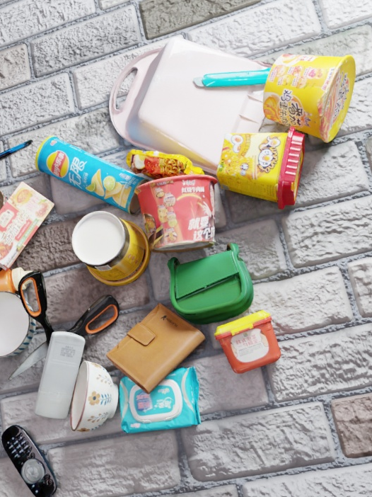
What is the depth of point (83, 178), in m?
1.136
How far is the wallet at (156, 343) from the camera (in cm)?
105.5
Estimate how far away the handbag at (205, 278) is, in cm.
106.4
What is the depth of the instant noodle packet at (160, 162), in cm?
109.8
